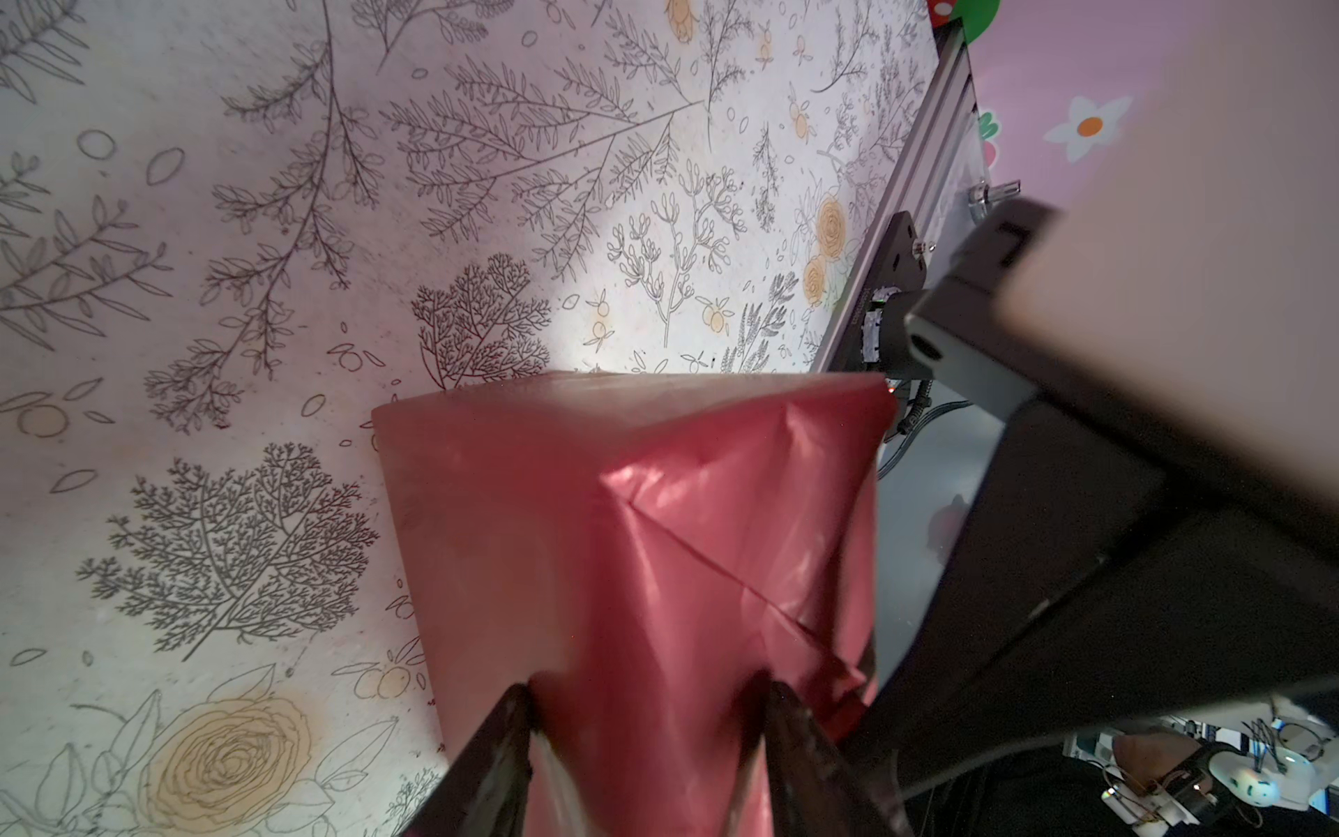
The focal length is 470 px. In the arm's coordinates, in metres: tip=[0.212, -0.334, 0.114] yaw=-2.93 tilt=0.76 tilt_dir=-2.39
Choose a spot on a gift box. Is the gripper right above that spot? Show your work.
Gift box: at (634, 524)
Going straight down, the gripper lands at: (645, 711)
Error right in the image ≈ -0.019 m
Error up in the image ≈ 0.044 m
Image right, in the arm's axes = (cos(yaw), sin(yaw)) = (cos(-2.93), sin(-2.93)) = (-0.978, -0.210)
Image up, in the arm's axes = (-sin(yaw), cos(yaw)) = (0.210, -0.978)
Move = error right × image right + error up × image up = -0.019 × (-0.978, -0.210) + 0.044 × (0.210, -0.978) = (0.028, -0.039) m
New position = tip + move = (0.212, -0.334) + (0.028, -0.039) = (0.240, -0.373) m
Length of the move = √(0.028² + (-0.039)²) = 0.048 m
Lined up (within 0.02 m)? 0.048 ≥ 0.02, so no
